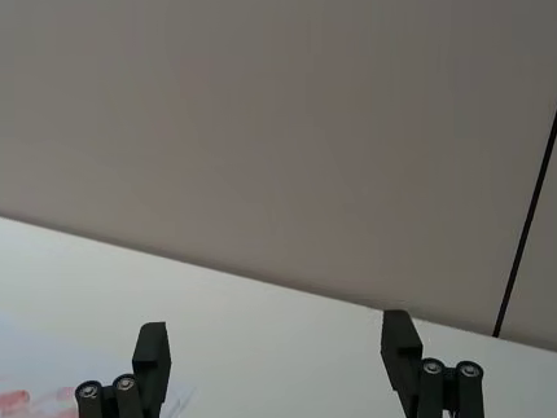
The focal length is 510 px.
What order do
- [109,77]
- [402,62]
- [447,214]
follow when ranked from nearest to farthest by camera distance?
[402,62] → [447,214] → [109,77]

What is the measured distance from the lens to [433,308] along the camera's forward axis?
1.515 ft

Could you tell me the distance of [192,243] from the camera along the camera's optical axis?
0.509m

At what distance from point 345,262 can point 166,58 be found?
9.63 inches

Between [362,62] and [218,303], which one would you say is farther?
[218,303]

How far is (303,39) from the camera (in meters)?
0.412

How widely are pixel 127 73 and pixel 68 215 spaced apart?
17.6 cm

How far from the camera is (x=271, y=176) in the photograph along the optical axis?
0.460 meters

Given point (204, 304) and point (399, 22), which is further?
point (204, 304)

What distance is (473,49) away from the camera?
0.381 meters

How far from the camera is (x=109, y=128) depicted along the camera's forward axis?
48.9cm

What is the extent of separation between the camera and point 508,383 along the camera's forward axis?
38.7 cm

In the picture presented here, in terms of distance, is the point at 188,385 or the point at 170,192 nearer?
the point at 188,385

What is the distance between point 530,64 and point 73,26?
1.284 ft

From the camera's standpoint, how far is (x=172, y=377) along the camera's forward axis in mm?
370

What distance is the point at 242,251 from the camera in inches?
19.54

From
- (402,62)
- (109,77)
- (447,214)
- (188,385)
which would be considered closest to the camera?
(188,385)

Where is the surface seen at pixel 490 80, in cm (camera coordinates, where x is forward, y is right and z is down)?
(38.5, 16.0, -9.7)

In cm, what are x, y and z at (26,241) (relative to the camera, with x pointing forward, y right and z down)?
(51.9, -26.1, 3.4)

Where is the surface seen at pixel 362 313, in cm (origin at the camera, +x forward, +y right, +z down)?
(44.6, 7.2, 9.1)

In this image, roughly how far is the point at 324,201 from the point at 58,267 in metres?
0.260

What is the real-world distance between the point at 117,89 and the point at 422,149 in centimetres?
28.2

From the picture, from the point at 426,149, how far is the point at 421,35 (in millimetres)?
89
